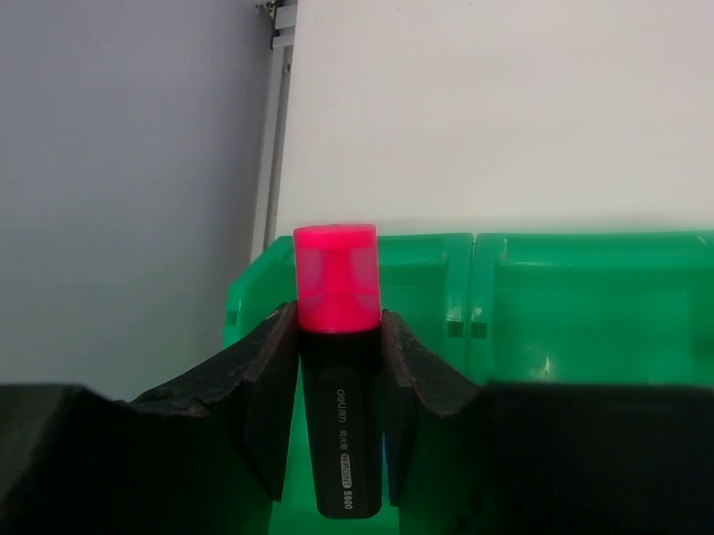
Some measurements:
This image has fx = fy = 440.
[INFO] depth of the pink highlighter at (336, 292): 5.3 inches.
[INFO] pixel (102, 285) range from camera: 9.3 inches.
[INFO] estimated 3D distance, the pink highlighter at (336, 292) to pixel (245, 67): 12.3 inches.
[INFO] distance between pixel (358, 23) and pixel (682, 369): 12.3 inches.
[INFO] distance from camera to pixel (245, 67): 14.7 inches.
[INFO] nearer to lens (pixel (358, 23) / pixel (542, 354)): Pixel (542, 354).
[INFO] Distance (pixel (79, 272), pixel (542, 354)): 10.0 inches.
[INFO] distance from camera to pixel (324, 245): 5.2 inches.
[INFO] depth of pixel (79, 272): 8.8 inches.
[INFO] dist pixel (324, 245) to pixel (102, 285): 6.6 inches.
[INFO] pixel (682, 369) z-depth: 8.8 inches.
